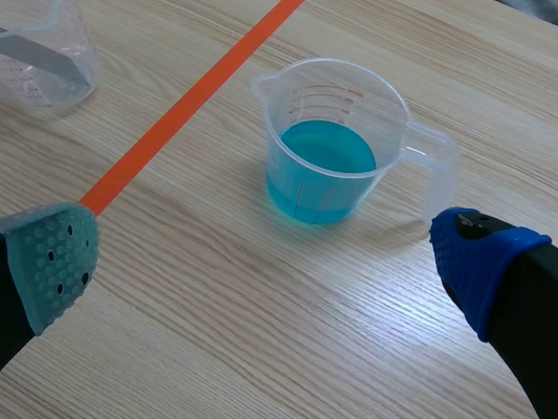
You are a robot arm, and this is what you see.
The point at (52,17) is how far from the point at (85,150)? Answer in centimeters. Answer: about 9.7 centimeters
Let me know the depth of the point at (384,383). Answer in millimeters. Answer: about 256 millimeters
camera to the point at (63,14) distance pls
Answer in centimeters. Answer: about 27.9 centimeters
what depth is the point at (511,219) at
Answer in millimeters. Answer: about 316 millimeters
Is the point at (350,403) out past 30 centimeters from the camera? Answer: no
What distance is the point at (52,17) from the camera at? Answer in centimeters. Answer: about 27.1 centimeters
